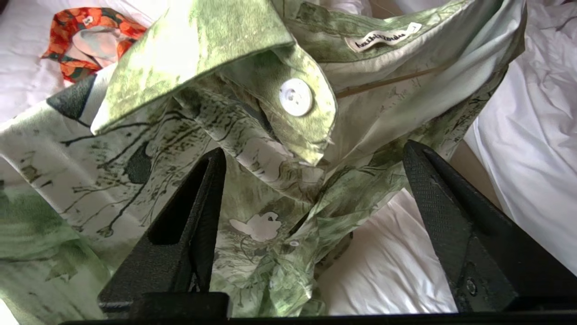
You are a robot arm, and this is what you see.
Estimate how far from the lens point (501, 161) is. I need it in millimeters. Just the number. 1129
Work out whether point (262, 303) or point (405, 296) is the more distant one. point (405, 296)
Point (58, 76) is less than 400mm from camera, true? No.
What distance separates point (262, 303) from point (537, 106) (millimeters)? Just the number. 1207
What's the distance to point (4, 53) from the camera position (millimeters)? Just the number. 774
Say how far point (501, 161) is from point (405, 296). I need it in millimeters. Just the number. 841
